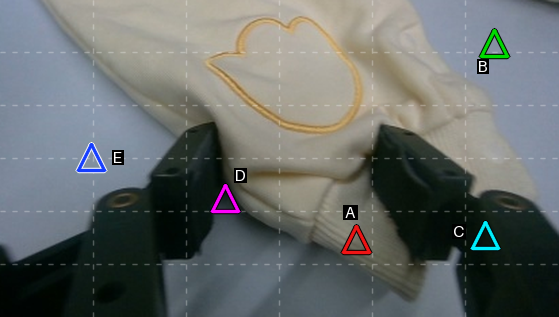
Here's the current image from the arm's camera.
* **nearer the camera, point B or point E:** point E
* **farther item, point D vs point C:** point D
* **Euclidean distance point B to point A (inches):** 6.1
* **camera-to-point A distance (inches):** 3.4
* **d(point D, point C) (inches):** 2.8
